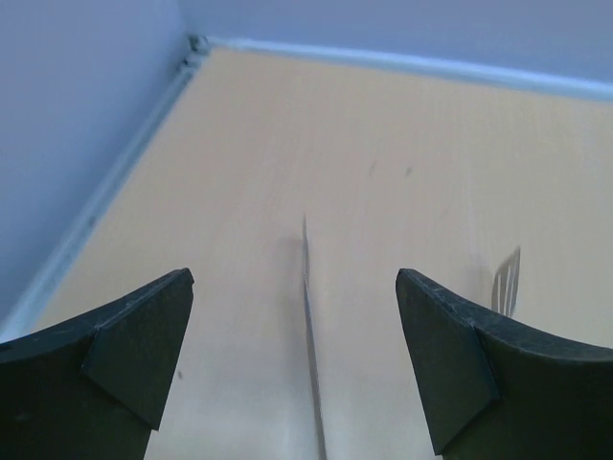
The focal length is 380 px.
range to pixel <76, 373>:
0.077 meters
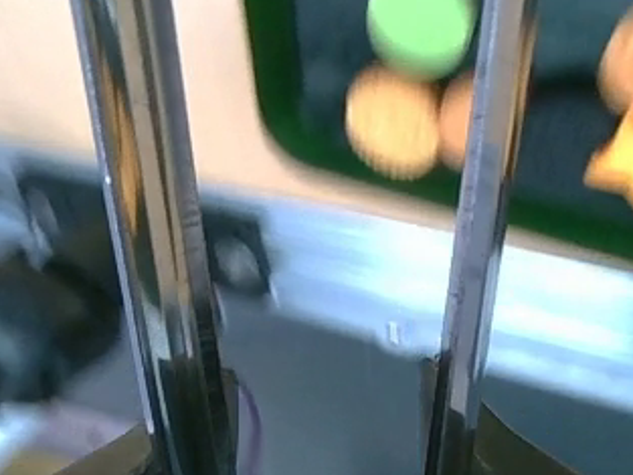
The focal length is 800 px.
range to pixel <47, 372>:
0.444 meters
